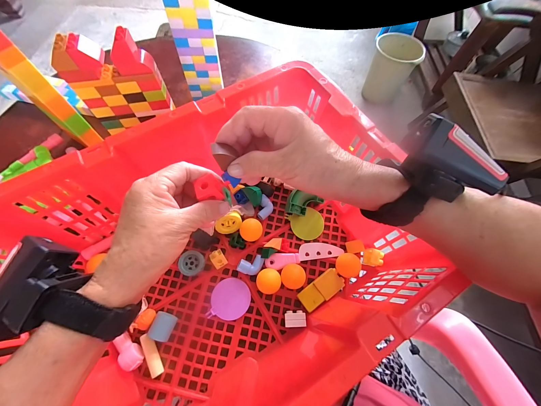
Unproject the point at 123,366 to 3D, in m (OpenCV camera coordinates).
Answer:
(-0.188, 0.209, 0.297)

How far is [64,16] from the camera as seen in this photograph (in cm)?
144.9

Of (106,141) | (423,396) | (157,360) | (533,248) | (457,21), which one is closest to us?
(533,248)

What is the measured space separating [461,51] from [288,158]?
1229mm

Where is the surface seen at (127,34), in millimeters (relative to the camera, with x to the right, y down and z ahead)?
(-197, -232, 321)

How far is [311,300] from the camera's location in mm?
343

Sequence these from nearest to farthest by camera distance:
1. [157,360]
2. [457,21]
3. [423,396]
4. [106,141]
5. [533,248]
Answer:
[533,248] < [106,141] < [157,360] < [423,396] < [457,21]

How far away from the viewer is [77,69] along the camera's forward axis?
0.330 m

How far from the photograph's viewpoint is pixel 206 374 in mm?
316

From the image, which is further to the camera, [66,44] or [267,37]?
[267,37]

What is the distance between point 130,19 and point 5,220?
5.767ft

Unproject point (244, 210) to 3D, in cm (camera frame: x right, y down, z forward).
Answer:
(-4.5, 1.3, 39.9)

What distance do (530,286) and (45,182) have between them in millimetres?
491

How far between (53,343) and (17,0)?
2268 mm

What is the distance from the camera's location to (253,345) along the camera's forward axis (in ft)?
1.086

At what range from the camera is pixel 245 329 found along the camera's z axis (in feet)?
1.108

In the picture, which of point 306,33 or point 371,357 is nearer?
point 371,357

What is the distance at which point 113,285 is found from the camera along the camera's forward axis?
0.169 metres

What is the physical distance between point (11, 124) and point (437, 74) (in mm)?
1659

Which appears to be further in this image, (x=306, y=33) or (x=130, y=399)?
(x=306, y=33)

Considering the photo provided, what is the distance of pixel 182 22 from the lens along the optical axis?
1.253 feet

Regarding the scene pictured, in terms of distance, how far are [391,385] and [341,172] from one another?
1.205 feet

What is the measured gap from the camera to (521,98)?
102.9 cm
